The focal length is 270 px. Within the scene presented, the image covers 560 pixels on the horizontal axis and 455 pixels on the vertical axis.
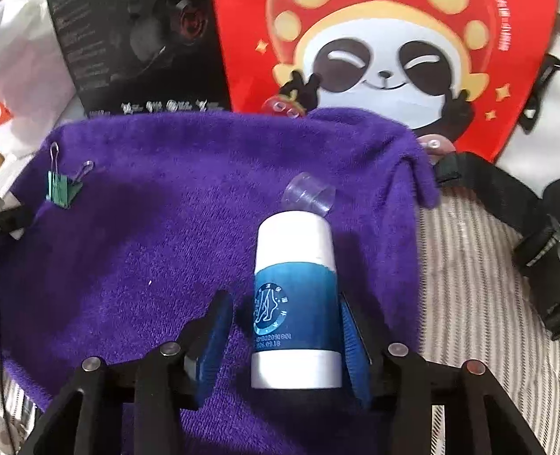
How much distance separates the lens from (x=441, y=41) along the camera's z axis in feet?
0.37

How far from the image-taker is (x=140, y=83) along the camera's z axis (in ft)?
0.69

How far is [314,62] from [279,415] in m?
0.20

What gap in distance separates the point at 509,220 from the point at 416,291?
0.440 feet

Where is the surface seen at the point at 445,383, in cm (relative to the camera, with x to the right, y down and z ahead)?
(5.1, 4.8, 6.2)

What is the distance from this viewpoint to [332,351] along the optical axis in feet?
0.29

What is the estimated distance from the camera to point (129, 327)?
0.12m

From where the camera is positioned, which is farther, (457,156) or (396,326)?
(457,156)

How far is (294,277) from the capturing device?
0.10 metres

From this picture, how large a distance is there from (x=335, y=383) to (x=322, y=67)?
17.2cm

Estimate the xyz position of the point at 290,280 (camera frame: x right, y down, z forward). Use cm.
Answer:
(0.4, 2.0, 10.2)

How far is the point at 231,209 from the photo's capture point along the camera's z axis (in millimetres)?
166

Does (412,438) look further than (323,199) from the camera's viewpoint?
No

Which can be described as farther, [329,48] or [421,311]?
[329,48]

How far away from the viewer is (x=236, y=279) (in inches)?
5.50

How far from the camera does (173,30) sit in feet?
0.53

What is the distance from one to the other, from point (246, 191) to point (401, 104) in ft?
0.40

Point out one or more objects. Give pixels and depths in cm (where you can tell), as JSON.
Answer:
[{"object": "towel", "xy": [146, 264], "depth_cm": 14.7}, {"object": "clear plastic cap", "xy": [308, 195]}]
